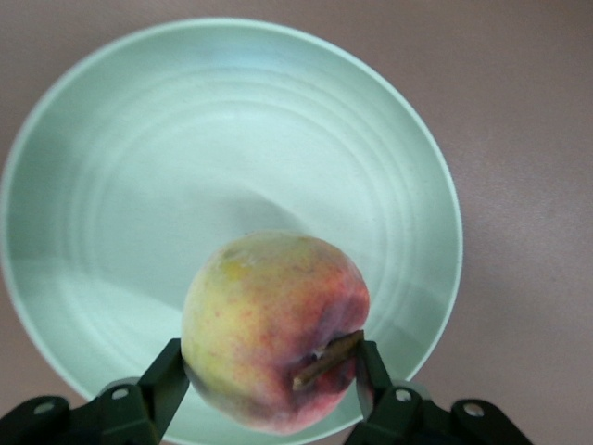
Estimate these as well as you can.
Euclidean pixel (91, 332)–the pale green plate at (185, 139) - 0.122 metres
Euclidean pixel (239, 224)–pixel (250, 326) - 0.085 metres
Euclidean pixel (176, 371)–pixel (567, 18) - 0.240 metres
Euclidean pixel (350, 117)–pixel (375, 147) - 0.020 metres
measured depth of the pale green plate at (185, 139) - 0.182 metres
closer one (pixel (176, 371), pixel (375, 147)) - pixel (176, 371)
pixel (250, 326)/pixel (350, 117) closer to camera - pixel (250, 326)
